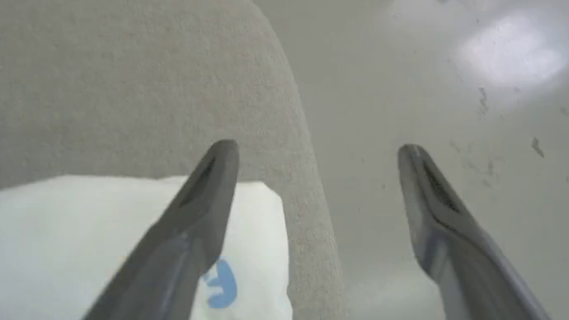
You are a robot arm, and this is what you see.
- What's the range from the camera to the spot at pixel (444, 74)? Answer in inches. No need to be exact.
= 42
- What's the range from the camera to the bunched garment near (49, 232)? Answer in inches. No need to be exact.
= 7
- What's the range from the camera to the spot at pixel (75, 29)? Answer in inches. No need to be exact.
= 10
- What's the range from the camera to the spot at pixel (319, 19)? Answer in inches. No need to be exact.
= 37
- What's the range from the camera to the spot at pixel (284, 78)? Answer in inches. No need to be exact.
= 14
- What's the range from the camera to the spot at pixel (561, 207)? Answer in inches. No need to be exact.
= 44
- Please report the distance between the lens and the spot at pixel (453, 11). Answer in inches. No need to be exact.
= 47
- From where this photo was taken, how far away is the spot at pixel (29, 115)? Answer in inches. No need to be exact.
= 9
